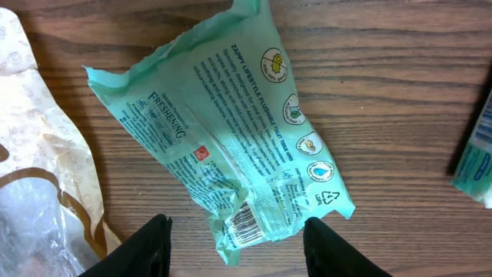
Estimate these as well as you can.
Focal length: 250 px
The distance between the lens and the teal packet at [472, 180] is 12.4 centimeters.
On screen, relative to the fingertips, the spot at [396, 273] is lower.
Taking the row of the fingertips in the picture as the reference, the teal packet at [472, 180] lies above it.
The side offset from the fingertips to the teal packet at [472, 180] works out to 11.5 centimeters to the right.
